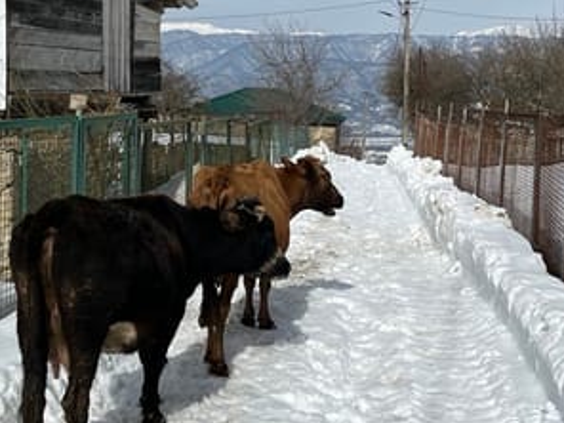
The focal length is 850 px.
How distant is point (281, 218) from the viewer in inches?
286

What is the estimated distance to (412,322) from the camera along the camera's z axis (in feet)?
24.5

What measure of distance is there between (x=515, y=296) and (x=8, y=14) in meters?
8.61

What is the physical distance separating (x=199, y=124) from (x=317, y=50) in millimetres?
62877

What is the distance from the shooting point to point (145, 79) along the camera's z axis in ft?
60.6

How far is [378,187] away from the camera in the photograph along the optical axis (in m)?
21.8

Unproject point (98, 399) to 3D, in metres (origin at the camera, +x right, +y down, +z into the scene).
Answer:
(-1.07, 1.09, 5.29)

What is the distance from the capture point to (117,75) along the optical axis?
1643cm

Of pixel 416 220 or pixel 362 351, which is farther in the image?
pixel 416 220

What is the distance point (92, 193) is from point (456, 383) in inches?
187

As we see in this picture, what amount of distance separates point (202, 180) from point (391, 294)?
105 inches

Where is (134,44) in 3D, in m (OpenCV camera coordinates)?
(-3.04, -3.44, 17.63)

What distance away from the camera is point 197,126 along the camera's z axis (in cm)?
1432

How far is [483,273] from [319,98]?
64.3 metres

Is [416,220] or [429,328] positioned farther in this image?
[416,220]

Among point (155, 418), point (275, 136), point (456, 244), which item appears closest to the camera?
point (155, 418)

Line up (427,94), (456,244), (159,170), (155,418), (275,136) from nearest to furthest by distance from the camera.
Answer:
1. (155,418)
2. (456,244)
3. (159,170)
4. (275,136)
5. (427,94)

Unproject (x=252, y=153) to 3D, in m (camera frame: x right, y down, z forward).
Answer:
(-0.68, -1.37, 20.04)

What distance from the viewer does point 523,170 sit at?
35.7 feet

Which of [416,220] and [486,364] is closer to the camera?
[486,364]

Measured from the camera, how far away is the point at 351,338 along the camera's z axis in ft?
22.7

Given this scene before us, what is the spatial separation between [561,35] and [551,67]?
200 centimetres

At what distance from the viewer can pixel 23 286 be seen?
4183 mm
